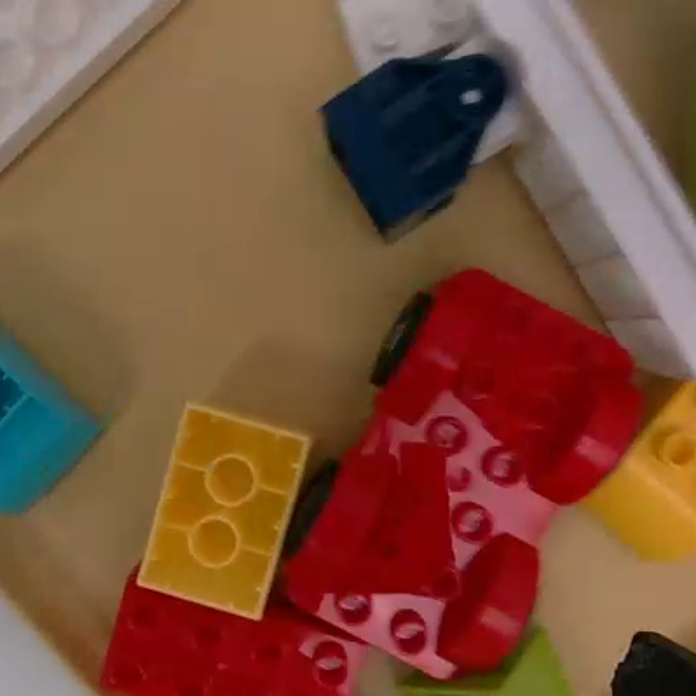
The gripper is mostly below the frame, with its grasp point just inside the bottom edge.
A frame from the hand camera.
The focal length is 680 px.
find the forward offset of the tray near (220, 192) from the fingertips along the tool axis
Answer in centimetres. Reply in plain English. The tray near (220, 192) lies ahead of the gripper tips, along the gripper axis, by 12.7 centimetres.
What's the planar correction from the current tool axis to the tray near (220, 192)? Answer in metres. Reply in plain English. Aligning the claw with the tray near (220, 192) in the tool frame takes 0.018 metres to the left and 0.048 metres up.
